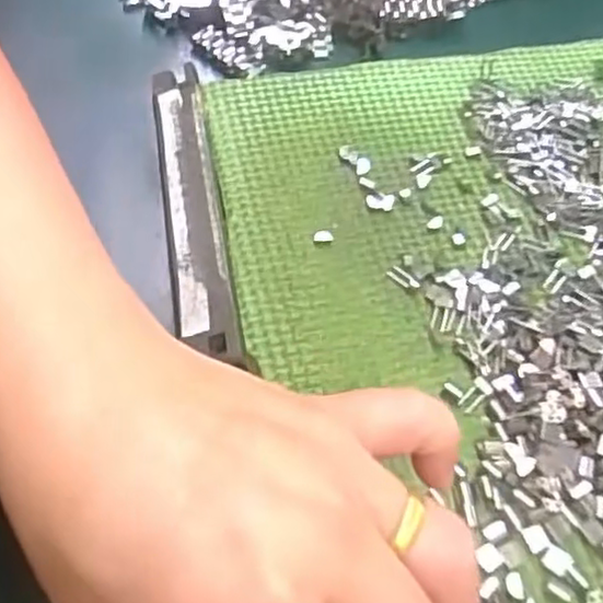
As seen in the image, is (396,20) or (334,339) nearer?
(334,339)

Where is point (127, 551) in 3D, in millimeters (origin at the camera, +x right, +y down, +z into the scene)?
(-36, 49, 156)

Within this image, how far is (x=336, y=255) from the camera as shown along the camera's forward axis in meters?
0.274

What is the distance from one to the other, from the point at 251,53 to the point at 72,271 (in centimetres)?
16.6

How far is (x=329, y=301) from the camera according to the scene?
266mm

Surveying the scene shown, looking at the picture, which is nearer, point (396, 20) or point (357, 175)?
point (357, 175)

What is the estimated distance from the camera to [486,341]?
0.857 ft

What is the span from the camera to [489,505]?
0.240m

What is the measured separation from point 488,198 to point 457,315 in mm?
54

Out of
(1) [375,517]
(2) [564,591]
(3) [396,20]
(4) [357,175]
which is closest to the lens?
(1) [375,517]

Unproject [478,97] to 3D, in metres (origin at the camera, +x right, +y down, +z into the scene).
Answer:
(0.076, -0.089, 0.313)

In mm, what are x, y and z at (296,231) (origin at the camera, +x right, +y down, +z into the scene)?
(-3, -28, 277)

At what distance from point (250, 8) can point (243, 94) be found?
51mm

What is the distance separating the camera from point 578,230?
0.941 feet

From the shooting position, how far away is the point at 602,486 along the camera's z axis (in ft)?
0.806

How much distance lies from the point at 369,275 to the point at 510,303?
0.163ft

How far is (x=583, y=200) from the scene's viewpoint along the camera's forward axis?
29.3 cm

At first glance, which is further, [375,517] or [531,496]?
[531,496]

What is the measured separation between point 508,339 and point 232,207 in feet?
0.359

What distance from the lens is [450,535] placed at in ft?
0.607

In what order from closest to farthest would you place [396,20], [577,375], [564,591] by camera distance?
[564,591], [577,375], [396,20]

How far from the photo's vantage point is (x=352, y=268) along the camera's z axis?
0.894 ft
